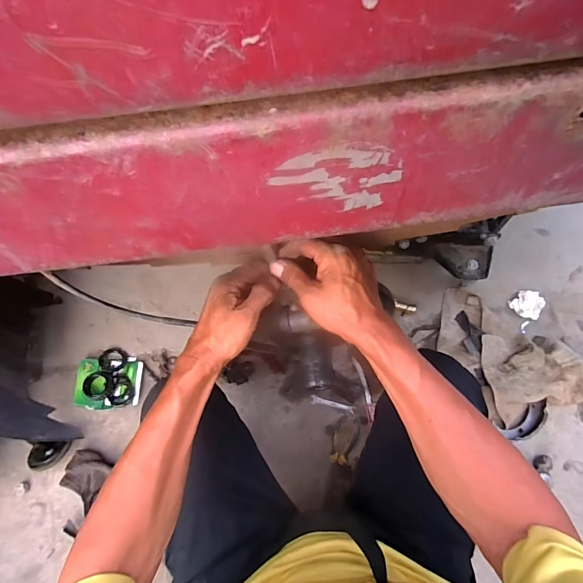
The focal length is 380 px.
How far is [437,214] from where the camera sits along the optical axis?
0.137m

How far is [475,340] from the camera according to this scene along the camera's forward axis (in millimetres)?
930

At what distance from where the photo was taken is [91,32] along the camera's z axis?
0.080 m

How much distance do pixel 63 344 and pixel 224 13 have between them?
1.036 meters

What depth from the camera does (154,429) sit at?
1.233ft

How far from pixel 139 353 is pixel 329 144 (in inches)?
36.90

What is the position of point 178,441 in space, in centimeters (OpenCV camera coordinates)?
(-11.9, 16.1, 38.6)

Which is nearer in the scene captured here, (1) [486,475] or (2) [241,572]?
(1) [486,475]

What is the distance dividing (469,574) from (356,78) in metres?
0.660

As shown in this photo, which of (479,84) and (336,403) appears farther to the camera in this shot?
(336,403)

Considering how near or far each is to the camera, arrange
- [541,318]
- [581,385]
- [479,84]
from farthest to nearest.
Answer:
[541,318] → [581,385] → [479,84]

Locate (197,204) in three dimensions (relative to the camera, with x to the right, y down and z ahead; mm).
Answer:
(-29, -26, 123)

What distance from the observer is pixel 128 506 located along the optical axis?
341mm

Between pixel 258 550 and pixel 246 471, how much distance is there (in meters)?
0.110

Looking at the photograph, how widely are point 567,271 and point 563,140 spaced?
3.648 ft

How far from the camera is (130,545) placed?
0.334 m

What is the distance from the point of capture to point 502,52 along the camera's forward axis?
0.092 metres

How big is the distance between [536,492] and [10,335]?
1.756 ft

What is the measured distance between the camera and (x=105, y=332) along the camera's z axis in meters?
0.943

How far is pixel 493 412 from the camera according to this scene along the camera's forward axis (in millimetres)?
832

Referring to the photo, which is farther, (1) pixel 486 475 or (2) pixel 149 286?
(2) pixel 149 286

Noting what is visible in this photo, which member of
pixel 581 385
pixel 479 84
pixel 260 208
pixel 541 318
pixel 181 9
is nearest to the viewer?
pixel 181 9

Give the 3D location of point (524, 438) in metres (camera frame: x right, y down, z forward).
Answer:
(0.545, 0.348, 0.836)
